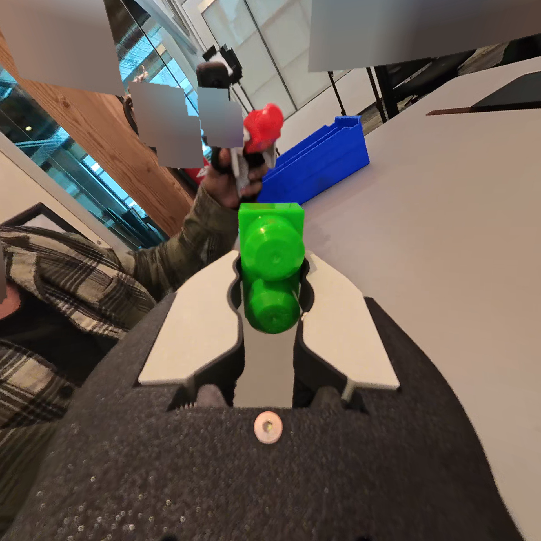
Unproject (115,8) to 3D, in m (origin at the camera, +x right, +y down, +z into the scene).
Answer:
(-1.861, -3.140, 2.718)

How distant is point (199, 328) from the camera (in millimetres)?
77

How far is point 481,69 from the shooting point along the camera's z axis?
2.648 meters

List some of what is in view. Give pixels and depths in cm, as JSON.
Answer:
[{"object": "green block", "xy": [270, 248], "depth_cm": 9.1}]

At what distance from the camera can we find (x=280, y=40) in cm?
389.6

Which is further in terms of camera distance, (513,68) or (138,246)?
(138,246)

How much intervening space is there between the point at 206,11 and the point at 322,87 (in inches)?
87.41

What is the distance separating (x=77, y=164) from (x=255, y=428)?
489.0cm

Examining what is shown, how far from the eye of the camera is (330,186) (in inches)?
22.41

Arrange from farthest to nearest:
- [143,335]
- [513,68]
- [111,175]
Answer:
[111,175], [513,68], [143,335]

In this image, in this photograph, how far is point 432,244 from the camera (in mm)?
262

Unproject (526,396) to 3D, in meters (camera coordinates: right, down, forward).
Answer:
(0.157, 0.077, 0.139)

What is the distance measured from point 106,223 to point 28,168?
207.1 centimetres

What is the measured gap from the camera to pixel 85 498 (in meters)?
0.039

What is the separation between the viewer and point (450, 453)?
4.9 centimetres

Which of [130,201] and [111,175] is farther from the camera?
[130,201]

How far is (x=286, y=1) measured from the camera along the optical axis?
3646 mm

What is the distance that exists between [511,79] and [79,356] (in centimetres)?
87.2
